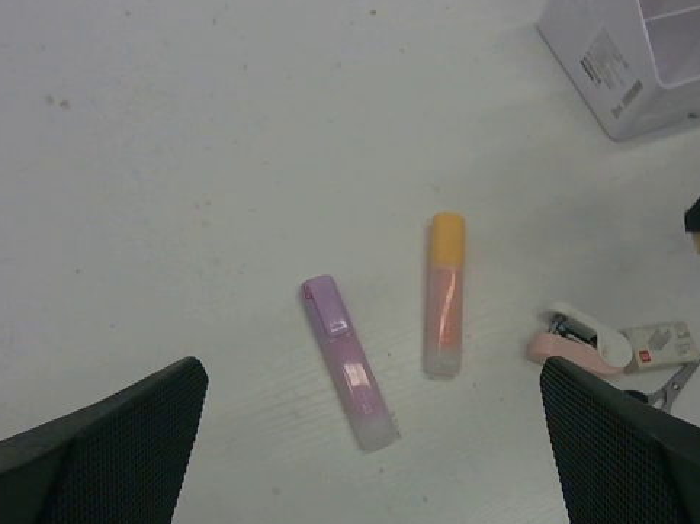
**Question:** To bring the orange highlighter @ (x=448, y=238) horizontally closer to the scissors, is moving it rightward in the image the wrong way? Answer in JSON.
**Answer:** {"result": "no"}

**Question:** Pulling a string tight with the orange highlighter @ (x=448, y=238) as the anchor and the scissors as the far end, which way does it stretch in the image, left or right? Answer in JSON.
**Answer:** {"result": "right"}

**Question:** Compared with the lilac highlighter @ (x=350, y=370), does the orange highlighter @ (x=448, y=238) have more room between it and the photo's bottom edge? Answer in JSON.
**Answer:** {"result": "yes"}

